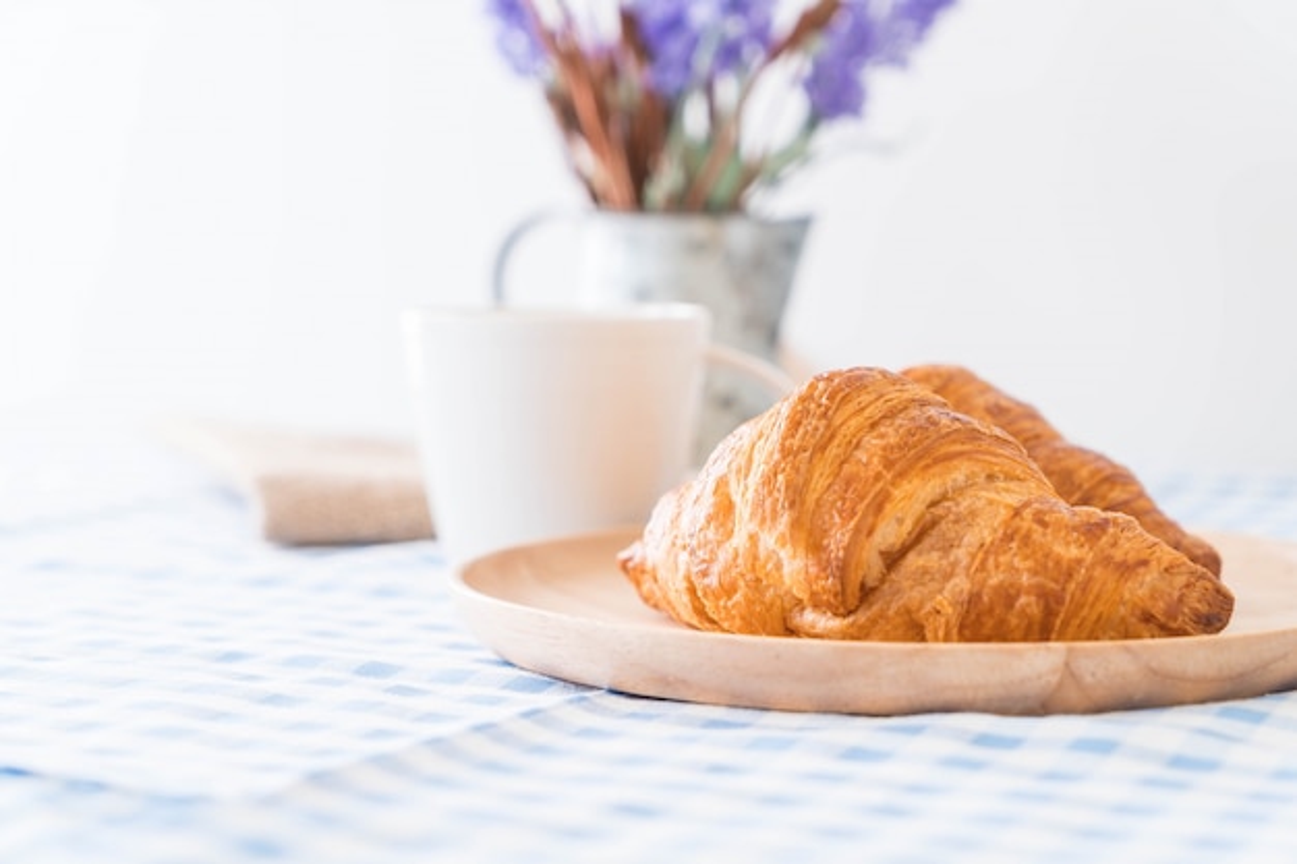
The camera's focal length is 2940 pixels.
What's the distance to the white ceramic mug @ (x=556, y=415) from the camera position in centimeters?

82.0 cm

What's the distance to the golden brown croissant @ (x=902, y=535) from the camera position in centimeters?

65.1 cm

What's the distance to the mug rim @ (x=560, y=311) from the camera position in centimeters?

84.5 cm

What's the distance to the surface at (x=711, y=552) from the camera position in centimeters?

67.1 cm

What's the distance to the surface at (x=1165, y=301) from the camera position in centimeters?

122.9 cm

